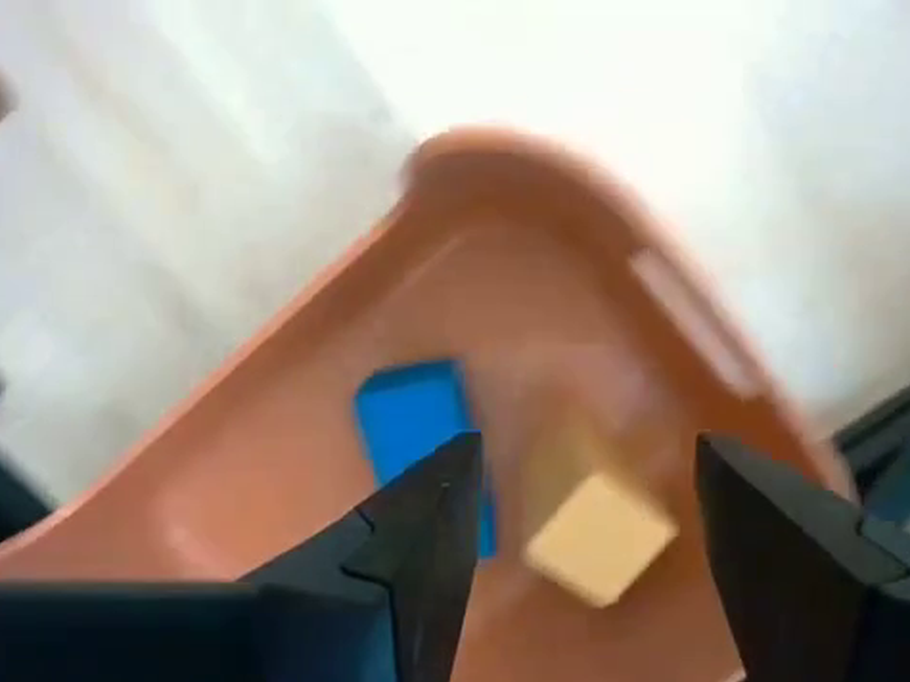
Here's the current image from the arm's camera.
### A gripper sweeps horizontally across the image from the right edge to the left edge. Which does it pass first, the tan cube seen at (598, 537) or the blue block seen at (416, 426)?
the tan cube

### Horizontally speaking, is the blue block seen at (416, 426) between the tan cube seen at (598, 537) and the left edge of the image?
yes

